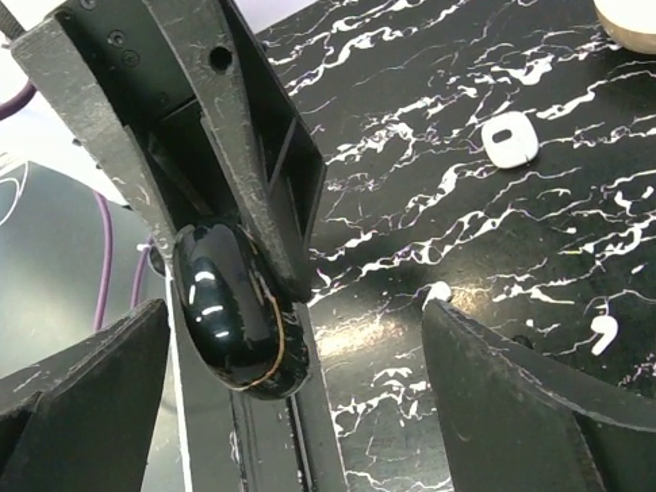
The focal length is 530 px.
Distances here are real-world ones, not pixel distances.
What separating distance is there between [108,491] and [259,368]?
0.045m

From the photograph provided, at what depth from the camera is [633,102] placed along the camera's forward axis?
495 mm

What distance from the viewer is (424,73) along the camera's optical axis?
0.589 metres

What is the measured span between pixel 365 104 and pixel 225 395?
35.6 centimetres

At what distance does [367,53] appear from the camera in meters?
0.629

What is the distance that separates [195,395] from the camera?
0.563 meters

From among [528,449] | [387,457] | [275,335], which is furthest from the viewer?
[387,457]

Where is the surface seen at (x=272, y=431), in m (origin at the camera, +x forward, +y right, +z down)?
(0.519, -0.055, 0.182)

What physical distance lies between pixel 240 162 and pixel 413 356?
370 mm

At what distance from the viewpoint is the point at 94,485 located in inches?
3.69

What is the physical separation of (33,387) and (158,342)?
5.5 cm

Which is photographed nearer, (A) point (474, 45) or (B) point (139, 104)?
(B) point (139, 104)

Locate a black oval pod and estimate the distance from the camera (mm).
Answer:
[231, 334], 130 mm

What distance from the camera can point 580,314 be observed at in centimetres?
45.4

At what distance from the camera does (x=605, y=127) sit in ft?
1.628

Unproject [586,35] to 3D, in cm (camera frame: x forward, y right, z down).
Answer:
(53.2, 25.5, -20.8)

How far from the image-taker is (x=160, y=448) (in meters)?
0.562

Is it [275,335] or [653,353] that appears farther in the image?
[653,353]
